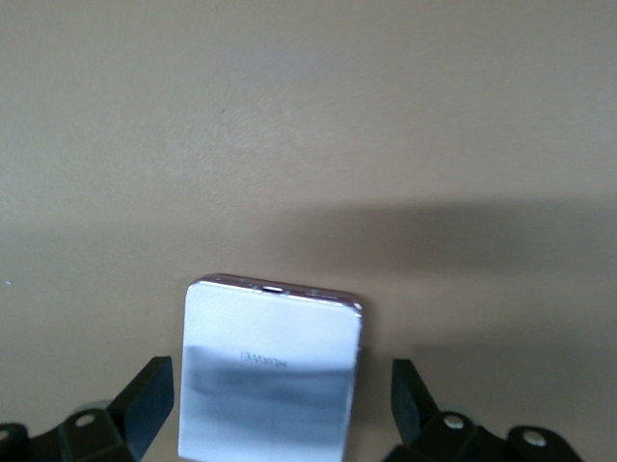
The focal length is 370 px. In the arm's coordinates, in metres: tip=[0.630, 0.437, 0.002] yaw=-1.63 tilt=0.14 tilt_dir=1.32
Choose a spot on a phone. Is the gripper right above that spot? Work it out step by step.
Phone: at (272, 376)
Spot straight below the gripper: (286, 368)
Offset right in the image ≈ -0.003 m
Offset up in the image ≈ 0.002 m
Image right, in the arm's axes = (cos(yaw), sin(yaw)) = (cos(-1.63), sin(-1.63)) = (-0.059, -0.998)
Image up, in the arm's axes = (-sin(yaw), cos(yaw)) = (0.998, -0.059)
Move = offset right * image right + offset up * image up = -0.003 * (-0.059, -0.998) + 0.002 * (0.998, -0.059) = (0.002, 0.003) m
New position = tip + move = (0.630, 0.437) + (0.002, 0.003) = (0.632, 0.440) m
Length of the move = sqrt(0.002^2 + 0.003^2) = 0.004 m
Lined up (within 0.02 m)? 0.004 < 0.02, so yes
